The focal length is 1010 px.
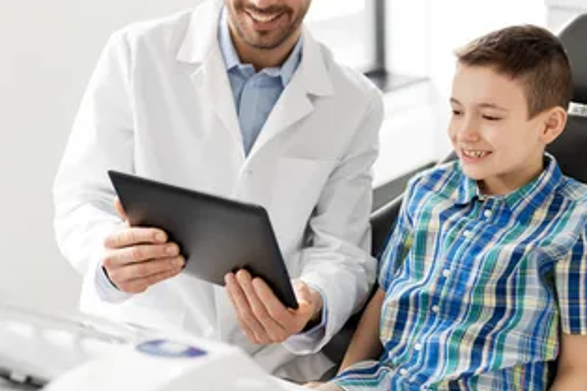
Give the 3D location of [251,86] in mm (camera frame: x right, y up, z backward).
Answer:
(-72, 187, -1732)

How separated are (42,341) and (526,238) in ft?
3.24

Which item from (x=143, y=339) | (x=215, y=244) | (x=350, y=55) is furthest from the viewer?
(x=350, y=55)

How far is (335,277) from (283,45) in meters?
0.42

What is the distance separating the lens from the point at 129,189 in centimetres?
133

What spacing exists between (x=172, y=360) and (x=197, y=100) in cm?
119

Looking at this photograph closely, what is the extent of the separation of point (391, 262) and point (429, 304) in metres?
0.13

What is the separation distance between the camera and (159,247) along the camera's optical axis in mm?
1387

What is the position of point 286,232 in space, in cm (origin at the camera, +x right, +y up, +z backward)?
(-1, -6, -171)

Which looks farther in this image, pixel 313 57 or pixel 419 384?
pixel 313 57

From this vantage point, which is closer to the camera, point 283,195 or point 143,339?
point 143,339

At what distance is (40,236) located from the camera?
2.62m

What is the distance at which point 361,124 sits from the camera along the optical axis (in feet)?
5.74

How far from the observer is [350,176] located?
67.8 inches

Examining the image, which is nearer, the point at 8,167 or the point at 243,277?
the point at 243,277

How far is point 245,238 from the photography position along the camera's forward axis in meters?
1.25

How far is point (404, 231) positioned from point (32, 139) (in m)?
1.26

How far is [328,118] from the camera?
172 centimetres

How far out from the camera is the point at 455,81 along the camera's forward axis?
58.4 inches

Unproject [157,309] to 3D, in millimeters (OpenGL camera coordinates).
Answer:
(-225, -188, -1681)

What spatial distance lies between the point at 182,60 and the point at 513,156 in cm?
59

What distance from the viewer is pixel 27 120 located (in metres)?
2.53

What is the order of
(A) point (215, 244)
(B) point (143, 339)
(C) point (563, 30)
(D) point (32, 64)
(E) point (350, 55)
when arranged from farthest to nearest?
1. (E) point (350, 55)
2. (D) point (32, 64)
3. (C) point (563, 30)
4. (A) point (215, 244)
5. (B) point (143, 339)
